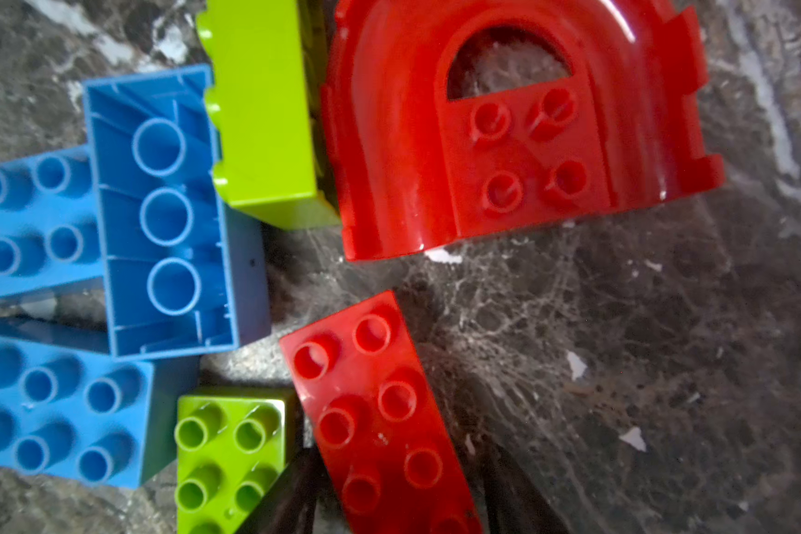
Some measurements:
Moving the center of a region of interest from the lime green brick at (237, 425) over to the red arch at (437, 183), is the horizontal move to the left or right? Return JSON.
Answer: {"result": "right"}
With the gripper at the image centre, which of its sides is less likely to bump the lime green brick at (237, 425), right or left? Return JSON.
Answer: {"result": "right"}
